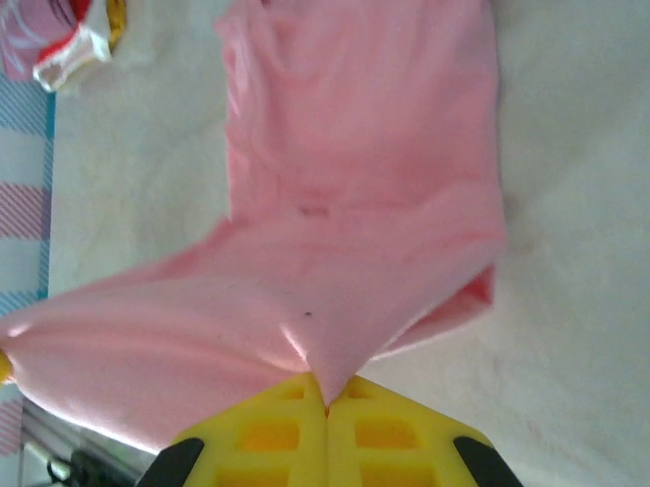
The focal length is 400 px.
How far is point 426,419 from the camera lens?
0.068m

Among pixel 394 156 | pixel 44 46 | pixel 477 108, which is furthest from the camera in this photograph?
pixel 44 46

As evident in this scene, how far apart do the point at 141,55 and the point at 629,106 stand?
468 millimetres

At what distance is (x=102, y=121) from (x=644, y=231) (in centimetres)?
56.4

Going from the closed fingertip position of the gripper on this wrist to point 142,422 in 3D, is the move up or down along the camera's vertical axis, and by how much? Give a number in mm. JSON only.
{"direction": "down", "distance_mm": 41}

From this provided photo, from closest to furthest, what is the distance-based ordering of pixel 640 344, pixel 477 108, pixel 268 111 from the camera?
pixel 640 344 → pixel 477 108 → pixel 268 111

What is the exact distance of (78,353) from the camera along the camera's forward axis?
19.0 centimetres

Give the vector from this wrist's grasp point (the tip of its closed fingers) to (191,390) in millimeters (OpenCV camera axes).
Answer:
(-54, 24, 70)

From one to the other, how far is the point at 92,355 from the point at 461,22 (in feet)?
0.863

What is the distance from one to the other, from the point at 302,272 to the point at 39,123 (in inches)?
25.85

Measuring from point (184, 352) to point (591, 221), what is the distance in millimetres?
194

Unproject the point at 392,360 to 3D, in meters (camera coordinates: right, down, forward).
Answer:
(0.045, 0.072, 0.247)

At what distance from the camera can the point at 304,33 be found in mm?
297

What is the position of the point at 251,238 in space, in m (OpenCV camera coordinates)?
(-0.052, -0.004, 0.303)

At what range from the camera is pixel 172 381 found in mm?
167

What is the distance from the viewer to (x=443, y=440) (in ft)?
0.201

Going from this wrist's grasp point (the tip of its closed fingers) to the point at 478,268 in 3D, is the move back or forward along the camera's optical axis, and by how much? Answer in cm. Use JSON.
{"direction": "forward", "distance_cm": 11.3}

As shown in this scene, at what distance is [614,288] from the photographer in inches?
7.09

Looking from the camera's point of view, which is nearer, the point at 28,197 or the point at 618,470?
the point at 618,470

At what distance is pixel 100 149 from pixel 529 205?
0.508 m

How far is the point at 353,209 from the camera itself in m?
0.260

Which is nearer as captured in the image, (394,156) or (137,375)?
(137,375)

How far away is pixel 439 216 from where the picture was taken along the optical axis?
0.224 meters

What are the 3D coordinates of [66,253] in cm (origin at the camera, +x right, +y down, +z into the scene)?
(-36.3, 1.2, 56.7)

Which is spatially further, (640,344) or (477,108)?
(477,108)

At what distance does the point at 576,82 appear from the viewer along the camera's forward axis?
19.3 centimetres

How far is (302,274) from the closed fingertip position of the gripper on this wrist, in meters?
0.159
